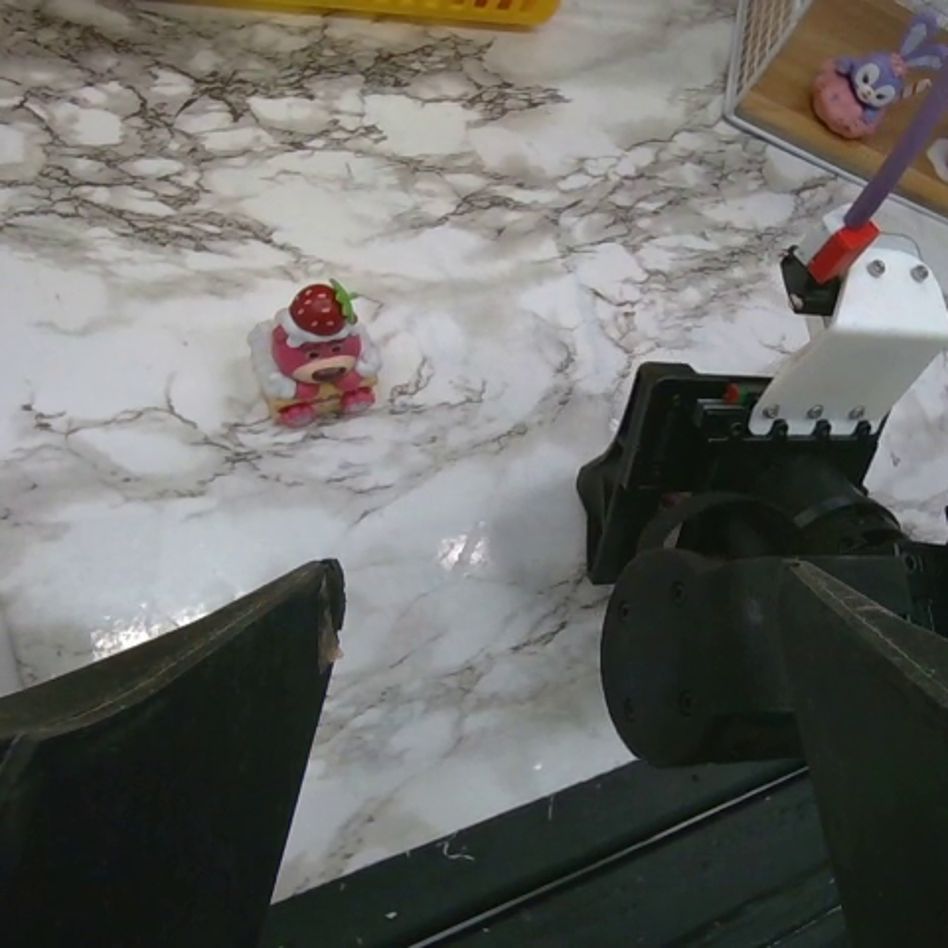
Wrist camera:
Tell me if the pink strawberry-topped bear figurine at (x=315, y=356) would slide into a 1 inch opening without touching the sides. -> No.
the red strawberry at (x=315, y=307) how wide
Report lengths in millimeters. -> Approximately 19 millimeters.
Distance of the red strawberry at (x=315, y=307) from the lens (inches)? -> Approximately 12.0 inches.
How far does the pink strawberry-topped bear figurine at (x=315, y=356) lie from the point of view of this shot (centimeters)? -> Approximately 32.2 centimeters.
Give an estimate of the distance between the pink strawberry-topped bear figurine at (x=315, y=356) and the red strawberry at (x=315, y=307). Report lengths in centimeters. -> Approximately 2.6 centimeters.
